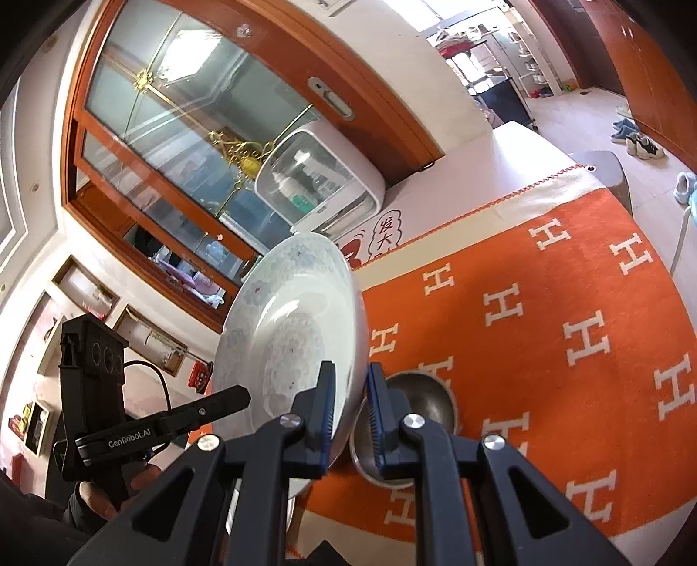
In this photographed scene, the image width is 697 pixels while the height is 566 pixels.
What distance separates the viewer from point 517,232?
0.300 meters

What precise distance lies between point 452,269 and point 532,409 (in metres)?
0.225

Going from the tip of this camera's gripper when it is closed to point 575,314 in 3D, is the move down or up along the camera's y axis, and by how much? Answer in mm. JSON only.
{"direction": "up", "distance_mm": 22}

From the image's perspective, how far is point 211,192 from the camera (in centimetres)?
85.7

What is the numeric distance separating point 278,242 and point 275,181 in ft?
1.111

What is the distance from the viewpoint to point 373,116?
562 mm

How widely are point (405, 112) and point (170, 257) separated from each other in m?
1.797

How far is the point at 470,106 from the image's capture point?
47.8 centimetres

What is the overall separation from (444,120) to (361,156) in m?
0.242

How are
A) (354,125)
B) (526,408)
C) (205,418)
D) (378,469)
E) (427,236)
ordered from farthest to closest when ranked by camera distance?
(354,125), (427,236), (526,408), (205,418), (378,469)

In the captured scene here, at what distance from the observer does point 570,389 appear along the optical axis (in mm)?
162

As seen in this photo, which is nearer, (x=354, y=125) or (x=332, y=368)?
(x=332, y=368)

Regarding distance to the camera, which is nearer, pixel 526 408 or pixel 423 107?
pixel 526 408

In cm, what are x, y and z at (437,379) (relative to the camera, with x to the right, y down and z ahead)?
(7.6, 6.9, 21.5)

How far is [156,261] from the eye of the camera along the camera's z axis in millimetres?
1460

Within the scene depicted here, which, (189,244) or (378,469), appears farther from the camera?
(189,244)

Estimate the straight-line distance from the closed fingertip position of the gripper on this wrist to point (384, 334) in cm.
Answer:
25.7

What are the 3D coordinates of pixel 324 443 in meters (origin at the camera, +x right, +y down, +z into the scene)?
(-0.007, 0.043, 0.071)

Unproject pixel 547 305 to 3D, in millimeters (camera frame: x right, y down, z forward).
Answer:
(206, 5, 221)

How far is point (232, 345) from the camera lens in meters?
0.220

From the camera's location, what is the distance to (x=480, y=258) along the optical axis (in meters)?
0.327

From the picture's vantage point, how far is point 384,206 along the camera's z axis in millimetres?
653

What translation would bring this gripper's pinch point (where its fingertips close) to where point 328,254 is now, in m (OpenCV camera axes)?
(-0.013, -0.063, 0.025)

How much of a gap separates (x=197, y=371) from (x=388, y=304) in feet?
5.510

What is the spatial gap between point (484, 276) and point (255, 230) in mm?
838

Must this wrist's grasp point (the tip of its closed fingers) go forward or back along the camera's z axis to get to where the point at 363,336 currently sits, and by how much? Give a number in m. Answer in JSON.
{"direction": "back", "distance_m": 0.023}

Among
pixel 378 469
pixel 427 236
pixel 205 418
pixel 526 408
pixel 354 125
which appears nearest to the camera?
pixel 378 469
